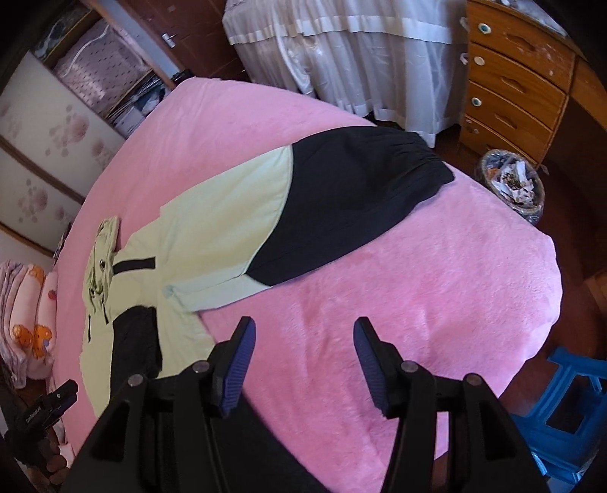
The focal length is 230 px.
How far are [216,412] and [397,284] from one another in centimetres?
18.9

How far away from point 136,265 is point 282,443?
0.393m

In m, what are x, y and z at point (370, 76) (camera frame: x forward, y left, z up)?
(0.653, -0.251, 0.700)

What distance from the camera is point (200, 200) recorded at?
32.2cm

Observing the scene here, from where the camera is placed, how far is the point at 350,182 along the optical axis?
25.4 centimetres

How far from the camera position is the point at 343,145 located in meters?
0.273

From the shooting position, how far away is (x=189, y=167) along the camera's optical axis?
416mm

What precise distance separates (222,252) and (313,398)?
0.199 meters

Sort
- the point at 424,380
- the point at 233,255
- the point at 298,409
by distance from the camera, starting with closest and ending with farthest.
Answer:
the point at 424,380, the point at 298,409, the point at 233,255

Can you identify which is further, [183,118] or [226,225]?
[183,118]

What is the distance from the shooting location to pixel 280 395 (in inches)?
8.36

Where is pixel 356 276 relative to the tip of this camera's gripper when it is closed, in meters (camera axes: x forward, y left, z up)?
(0.096, -0.050, 0.021)

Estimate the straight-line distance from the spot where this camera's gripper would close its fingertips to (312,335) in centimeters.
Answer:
10.3

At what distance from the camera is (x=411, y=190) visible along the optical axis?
21.6 cm

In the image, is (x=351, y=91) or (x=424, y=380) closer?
(x=424, y=380)

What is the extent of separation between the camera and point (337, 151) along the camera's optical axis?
274 mm

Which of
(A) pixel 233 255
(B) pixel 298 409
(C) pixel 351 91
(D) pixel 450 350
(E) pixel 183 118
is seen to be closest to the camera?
(D) pixel 450 350

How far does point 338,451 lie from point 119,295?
48.1 centimetres

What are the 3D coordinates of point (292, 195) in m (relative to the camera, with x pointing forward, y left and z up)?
(0.278, 0.015, 0.080)

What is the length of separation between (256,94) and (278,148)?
0.833ft

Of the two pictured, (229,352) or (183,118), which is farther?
(183,118)

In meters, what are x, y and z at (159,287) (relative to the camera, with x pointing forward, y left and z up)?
(0.311, 0.224, -0.041)

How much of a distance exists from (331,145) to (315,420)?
322 mm

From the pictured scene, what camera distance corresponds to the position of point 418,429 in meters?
0.046

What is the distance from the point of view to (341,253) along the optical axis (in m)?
0.237

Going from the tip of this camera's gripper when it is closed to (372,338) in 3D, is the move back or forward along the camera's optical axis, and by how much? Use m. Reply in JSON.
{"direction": "back", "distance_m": 0.035}

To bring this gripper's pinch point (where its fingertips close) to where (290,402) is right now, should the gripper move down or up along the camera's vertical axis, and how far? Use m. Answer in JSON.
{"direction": "down", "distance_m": 0.108}
